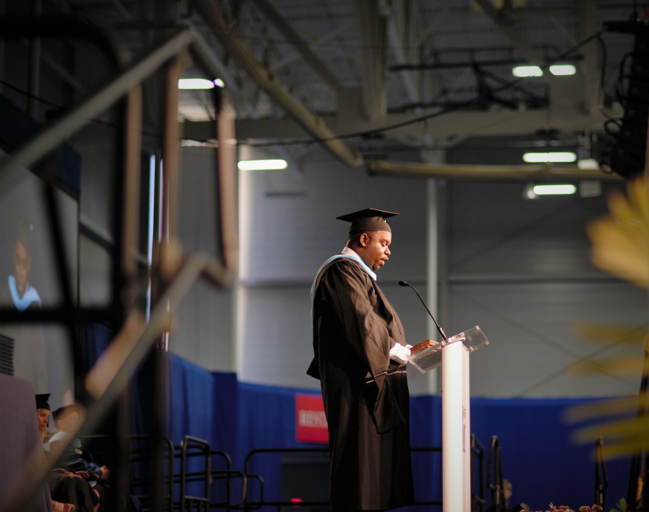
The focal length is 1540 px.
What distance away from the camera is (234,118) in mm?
2998

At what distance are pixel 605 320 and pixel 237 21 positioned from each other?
10.6 meters

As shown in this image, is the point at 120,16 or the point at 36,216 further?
the point at 120,16

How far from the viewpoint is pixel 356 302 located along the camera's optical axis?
243 inches

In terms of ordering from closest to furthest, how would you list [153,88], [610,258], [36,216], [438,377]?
[610,258]
[153,88]
[36,216]
[438,377]

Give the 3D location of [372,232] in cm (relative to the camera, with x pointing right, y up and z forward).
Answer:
(22, 10, 689)

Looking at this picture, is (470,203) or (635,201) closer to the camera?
(635,201)

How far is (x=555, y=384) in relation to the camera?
90.1 feet

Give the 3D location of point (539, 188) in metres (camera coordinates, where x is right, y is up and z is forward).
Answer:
(3.43, 1.07, 24.59)

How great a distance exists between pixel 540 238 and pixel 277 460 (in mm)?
10577

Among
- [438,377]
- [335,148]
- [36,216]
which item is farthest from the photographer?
[438,377]

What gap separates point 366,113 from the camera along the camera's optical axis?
2102cm

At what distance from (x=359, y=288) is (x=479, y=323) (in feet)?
74.4

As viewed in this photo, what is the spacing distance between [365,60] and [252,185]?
37.7ft

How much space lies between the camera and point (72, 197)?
11.7 meters

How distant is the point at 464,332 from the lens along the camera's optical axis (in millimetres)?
5812

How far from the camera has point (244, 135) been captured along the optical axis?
22781 millimetres

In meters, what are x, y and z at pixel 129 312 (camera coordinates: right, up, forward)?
(-0.29, -0.08, 2.26)

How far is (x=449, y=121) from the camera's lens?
22.0 metres

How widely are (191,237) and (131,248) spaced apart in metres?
21.6

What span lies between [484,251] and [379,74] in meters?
9.62

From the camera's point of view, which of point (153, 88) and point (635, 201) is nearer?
point (635, 201)

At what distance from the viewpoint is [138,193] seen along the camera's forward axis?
7.71 feet
